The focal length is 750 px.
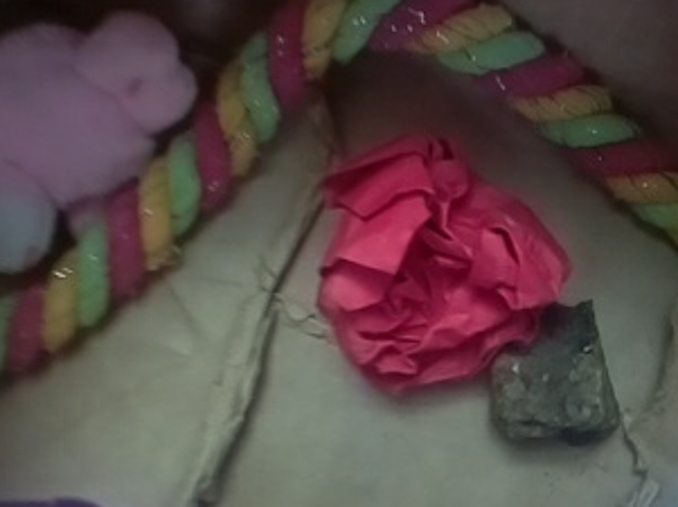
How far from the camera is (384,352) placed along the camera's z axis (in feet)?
0.569

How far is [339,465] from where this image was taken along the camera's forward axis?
19.7 centimetres

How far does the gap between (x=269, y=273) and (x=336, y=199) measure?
3.9 cm

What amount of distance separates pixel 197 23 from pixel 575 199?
10.9cm

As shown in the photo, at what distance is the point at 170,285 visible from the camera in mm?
204

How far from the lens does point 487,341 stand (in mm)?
173

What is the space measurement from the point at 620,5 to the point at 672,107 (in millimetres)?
33

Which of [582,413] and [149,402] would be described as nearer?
[582,413]

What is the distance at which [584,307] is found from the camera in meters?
0.181

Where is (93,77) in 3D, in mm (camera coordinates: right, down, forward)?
(-56, -40, 174)

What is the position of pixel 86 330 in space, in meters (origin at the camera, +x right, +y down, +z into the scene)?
(-0.068, 0.021, 0.204)

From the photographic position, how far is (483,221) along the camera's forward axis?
0.159 meters

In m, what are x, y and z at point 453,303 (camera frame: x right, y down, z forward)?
(0.026, 0.011, 0.171)

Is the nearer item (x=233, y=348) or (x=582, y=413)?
(x=582, y=413)

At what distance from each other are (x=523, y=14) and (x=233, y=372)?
0.116m

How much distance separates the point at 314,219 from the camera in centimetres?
20.3

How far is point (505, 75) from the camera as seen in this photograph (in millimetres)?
178

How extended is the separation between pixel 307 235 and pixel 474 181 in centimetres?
5.0

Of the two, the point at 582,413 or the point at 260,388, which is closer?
the point at 582,413

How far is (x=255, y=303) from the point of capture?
0.654 ft

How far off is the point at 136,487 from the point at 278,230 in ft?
0.253
